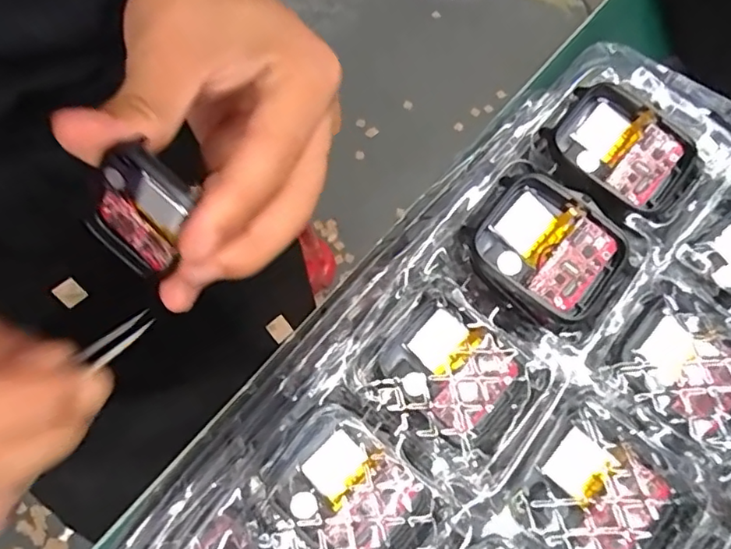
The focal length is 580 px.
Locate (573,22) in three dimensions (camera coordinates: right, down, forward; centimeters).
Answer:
(42.3, -51.1, 117.1)

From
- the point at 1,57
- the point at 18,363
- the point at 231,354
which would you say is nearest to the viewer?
the point at 18,363

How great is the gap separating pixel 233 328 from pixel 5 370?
219 millimetres

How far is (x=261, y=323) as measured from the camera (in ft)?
1.352

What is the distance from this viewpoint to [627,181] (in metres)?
0.193

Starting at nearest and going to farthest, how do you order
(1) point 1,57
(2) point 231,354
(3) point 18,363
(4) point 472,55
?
(3) point 18,363 → (1) point 1,57 → (2) point 231,354 → (4) point 472,55

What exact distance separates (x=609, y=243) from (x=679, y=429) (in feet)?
0.194

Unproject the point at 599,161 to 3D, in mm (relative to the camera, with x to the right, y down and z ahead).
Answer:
(79, -38, 194)

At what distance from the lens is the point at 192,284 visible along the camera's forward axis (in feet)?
0.637

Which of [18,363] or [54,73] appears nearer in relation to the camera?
[18,363]

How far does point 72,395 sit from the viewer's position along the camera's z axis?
0.178 m

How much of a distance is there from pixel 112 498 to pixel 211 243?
213 mm

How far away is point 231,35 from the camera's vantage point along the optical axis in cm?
20.2

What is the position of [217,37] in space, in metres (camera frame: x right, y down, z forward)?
(-0.052, -0.083, 0.202)

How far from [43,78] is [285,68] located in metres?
0.203

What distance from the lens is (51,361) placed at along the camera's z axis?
0.590 feet

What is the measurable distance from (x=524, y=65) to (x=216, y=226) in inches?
44.08

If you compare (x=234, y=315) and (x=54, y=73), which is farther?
(x=234, y=315)

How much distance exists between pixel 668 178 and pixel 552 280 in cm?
5.7

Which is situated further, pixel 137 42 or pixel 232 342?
pixel 232 342

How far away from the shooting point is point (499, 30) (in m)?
1.175

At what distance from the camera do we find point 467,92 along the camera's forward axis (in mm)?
1127

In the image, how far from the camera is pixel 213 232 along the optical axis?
173 mm
